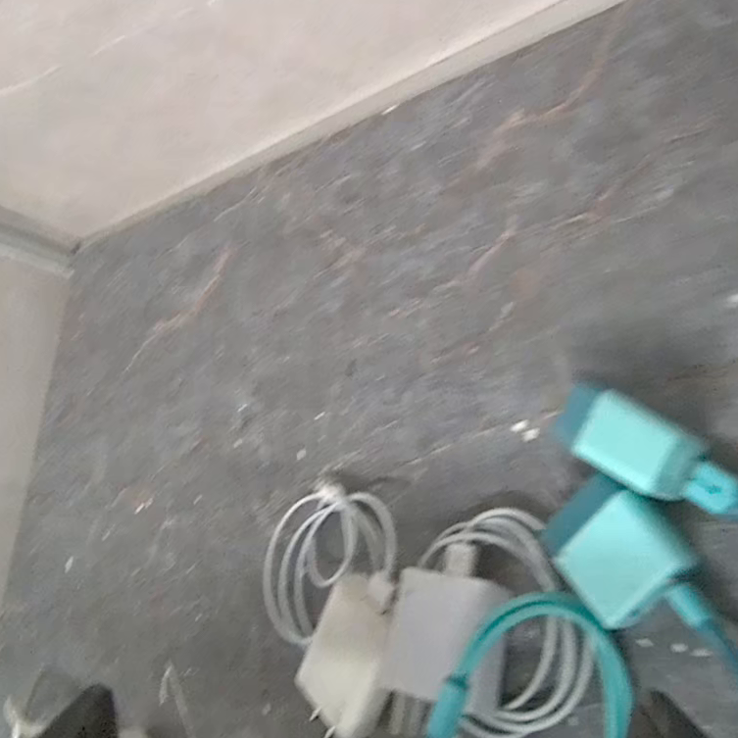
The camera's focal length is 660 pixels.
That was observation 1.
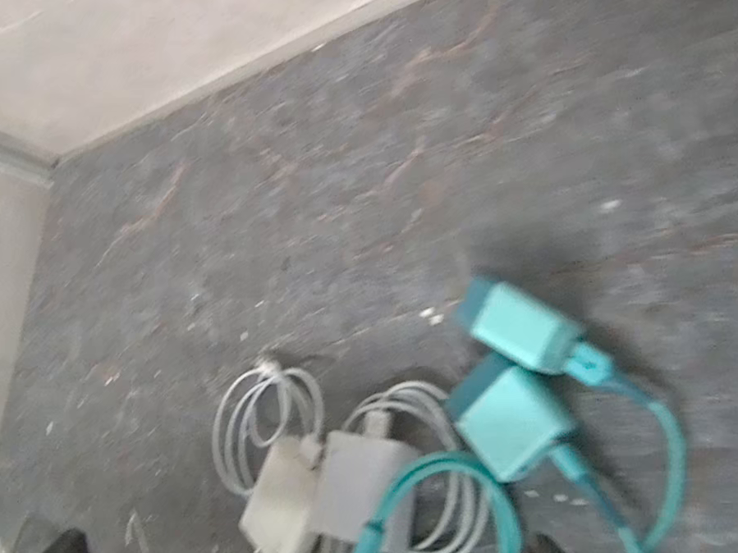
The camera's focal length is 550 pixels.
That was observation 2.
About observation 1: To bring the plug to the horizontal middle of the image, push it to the left.
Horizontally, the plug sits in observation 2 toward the right.
